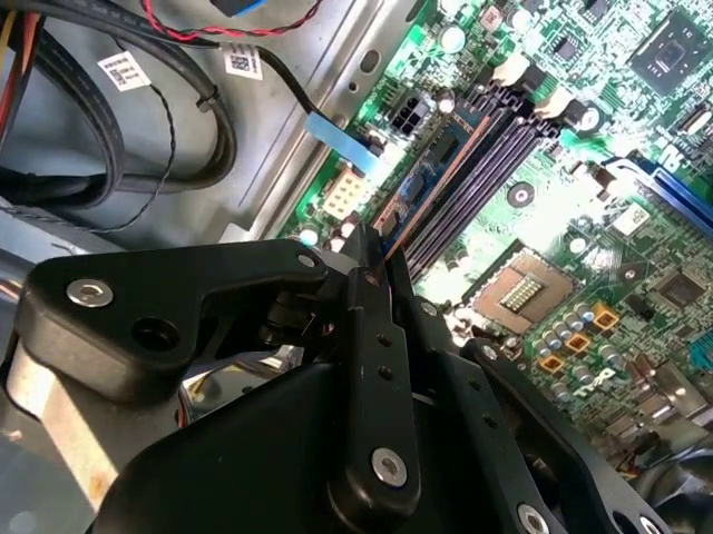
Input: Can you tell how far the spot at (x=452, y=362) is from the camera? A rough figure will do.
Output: 0.10 m
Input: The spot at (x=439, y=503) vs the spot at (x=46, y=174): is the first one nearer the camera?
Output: yes
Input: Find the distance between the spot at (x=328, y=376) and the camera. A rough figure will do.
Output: 0.08 m
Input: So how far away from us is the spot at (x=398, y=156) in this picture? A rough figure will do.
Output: 0.18 m
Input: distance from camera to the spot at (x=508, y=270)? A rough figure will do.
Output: 0.21 m
